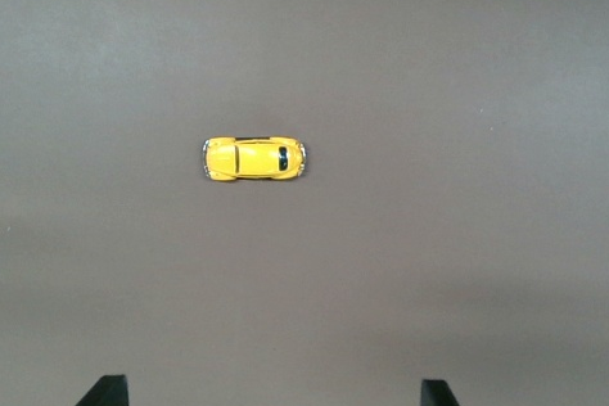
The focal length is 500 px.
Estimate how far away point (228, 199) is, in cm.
57.0
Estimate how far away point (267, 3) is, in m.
0.540
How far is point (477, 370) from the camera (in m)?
0.590
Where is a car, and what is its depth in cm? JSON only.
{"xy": [264, 156], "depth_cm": 52.9}
